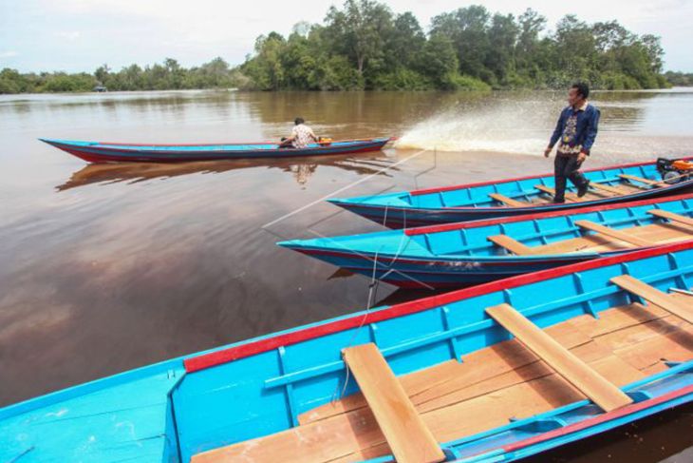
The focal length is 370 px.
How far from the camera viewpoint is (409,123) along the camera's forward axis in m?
25.8

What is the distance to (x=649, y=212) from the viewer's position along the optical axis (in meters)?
7.12

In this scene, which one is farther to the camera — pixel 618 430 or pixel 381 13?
pixel 381 13

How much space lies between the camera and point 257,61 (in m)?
73.7

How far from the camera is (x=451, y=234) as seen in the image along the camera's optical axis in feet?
20.1

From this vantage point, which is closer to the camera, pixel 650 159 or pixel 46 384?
pixel 46 384

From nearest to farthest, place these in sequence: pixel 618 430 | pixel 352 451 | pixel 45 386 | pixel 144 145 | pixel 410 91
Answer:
pixel 352 451, pixel 618 430, pixel 45 386, pixel 144 145, pixel 410 91

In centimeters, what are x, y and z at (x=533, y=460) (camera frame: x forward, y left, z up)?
(328, -165, -201)

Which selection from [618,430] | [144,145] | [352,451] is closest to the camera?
[352,451]

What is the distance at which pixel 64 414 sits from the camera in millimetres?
2605

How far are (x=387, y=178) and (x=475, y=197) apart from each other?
189 inches

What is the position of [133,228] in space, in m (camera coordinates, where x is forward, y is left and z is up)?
(8.62, 4.93, 0.07)

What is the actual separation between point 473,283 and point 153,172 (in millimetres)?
12330

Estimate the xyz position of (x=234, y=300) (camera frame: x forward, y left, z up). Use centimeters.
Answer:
(604, 182, -112)

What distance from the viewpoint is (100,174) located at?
13.4 m

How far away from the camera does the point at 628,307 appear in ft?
14.8

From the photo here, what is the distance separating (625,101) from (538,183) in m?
41.3

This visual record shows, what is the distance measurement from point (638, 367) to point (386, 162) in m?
12.6

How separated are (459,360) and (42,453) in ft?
11.0

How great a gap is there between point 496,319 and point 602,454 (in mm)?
1441

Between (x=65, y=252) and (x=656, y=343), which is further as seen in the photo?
(x=65, y=252)

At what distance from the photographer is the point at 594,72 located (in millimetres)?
65062

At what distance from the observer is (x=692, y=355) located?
3.79 metres
